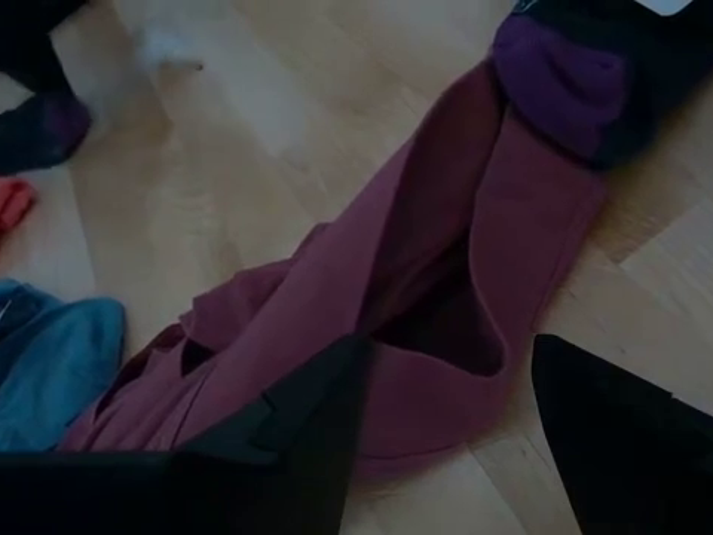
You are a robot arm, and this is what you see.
compared to the grey-teal garment near (42, 369), the maroon garment near (431, 272) is more to the right in this shot.
Sliding the maroon garment near (431, 272) over to the grey-teal garment near (42, 369) would move it in the image in this vertical direction: down.
